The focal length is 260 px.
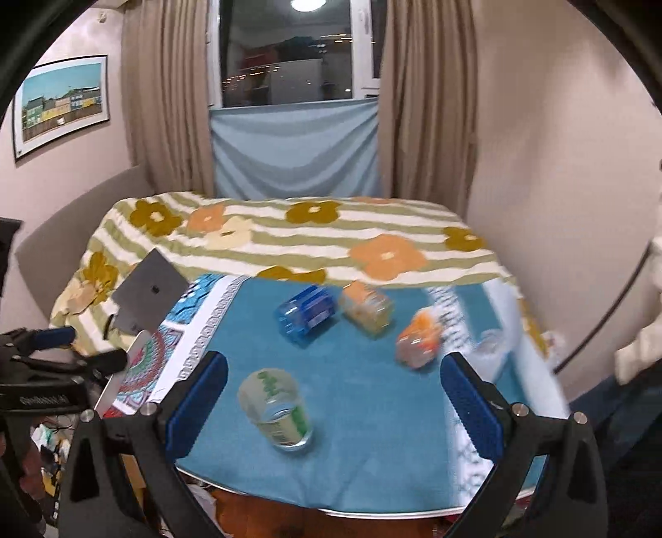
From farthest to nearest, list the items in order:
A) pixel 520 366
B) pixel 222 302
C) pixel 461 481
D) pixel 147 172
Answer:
pixel 147 172, pixel 222 302, pixel 520 366, pixel 461 481

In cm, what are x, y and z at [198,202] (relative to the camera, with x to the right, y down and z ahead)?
(-81.8, -49.3, 135.5)

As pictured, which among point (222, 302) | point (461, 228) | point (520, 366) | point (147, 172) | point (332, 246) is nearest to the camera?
point (520, 366)

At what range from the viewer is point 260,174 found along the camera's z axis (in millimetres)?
1522

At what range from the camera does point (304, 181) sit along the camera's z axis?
156.0 centimetres

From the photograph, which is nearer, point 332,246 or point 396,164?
point 332,246

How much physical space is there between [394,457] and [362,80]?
168.7 centimetres

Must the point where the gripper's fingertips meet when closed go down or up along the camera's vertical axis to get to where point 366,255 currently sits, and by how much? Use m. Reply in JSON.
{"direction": "up", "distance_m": 0.136}

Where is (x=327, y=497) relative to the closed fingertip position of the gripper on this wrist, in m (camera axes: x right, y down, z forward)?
(-0.007, 0.209, 0.084)

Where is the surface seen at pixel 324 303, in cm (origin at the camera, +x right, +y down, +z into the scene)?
(-1.3, 3.2, 40.2)

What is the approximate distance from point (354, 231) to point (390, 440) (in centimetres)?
88.7

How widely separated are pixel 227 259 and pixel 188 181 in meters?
0.909

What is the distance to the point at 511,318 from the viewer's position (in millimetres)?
377

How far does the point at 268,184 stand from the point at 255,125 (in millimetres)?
419

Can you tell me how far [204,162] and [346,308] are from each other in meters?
1.520

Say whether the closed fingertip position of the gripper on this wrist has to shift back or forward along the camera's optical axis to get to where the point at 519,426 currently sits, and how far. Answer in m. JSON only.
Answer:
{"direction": "back", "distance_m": 0.075}

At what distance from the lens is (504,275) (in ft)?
2.418

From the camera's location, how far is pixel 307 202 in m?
1.270

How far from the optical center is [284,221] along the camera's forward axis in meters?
1.132

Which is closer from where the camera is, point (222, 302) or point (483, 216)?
point (222, 302)

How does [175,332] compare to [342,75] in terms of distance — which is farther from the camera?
[342,75]

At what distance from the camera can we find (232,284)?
0.524m

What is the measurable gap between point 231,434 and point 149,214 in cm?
125.5

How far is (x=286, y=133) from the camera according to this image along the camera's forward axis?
1363 mm

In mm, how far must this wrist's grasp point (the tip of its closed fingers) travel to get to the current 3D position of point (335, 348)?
271

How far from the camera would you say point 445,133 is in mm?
1202

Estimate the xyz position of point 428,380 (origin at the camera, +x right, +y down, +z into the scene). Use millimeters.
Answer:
(141, 145, 337)
